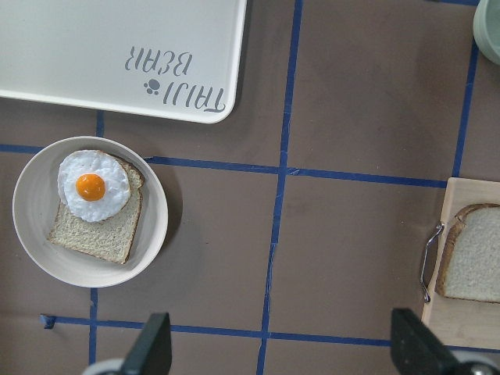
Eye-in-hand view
Prompt: where's the fried egg relative to the fingertips? xyz in centimeters, axes x forward, y right, z up
Response: [29.2, -21.0, 6.7]

Prompt: Measured from the camera, what are the coordinates of the bread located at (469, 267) along x forward, y right, z up? Please use centimeters.
Response: [48.7, 29.3, -10.8]

